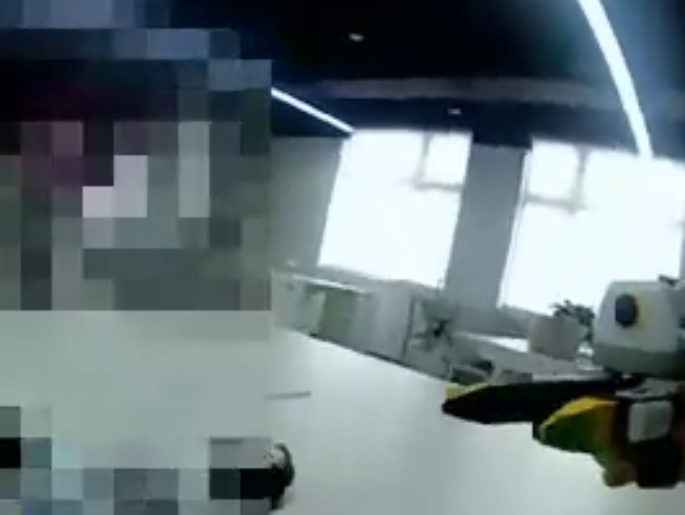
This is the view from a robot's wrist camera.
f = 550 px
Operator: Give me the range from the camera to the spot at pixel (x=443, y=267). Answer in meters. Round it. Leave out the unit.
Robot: 5.0
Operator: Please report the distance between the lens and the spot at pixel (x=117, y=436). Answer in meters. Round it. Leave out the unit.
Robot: 0.4
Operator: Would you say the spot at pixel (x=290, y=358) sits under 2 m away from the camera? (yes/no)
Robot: Yes
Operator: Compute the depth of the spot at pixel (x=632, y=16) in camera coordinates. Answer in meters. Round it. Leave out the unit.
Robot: 2.7
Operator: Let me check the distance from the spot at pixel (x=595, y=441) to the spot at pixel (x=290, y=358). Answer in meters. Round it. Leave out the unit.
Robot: 0.7
